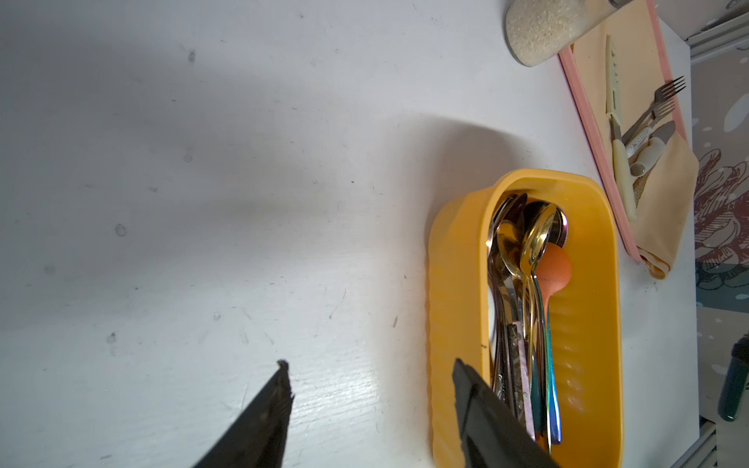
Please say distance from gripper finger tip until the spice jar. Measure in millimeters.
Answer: 301 mm.
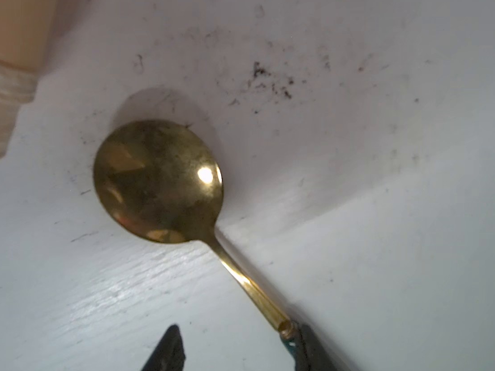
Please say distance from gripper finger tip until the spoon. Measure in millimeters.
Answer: 54 mm.
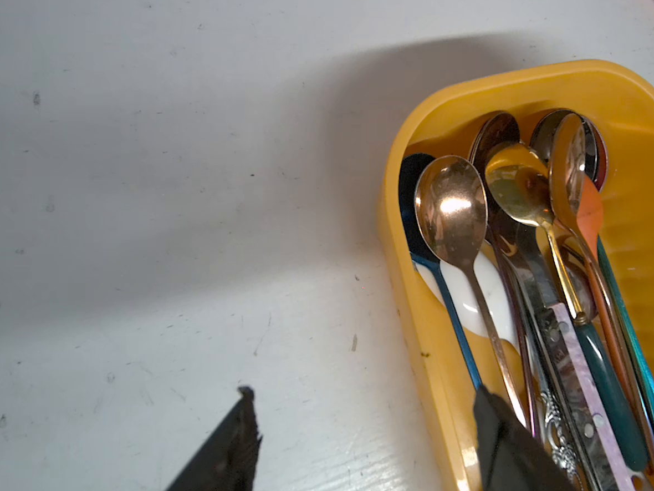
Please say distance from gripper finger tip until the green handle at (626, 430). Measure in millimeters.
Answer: 186 mm.
